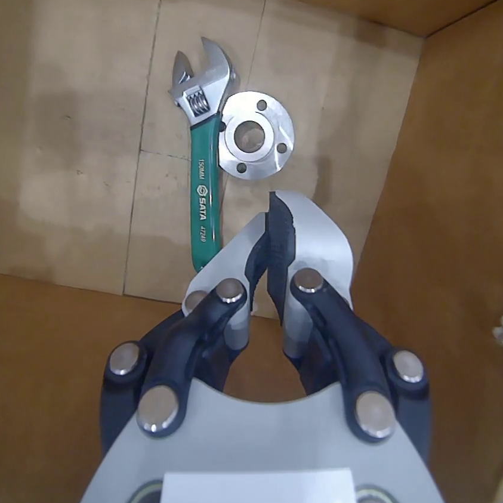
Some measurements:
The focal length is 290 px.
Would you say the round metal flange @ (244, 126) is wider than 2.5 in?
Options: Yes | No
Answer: No
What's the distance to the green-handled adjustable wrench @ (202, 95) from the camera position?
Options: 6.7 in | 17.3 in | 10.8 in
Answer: 6.7 in
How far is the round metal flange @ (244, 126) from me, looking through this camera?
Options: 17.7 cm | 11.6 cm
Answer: 17.7 cm
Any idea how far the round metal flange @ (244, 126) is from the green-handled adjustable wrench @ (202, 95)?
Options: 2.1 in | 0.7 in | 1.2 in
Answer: 1.2 in
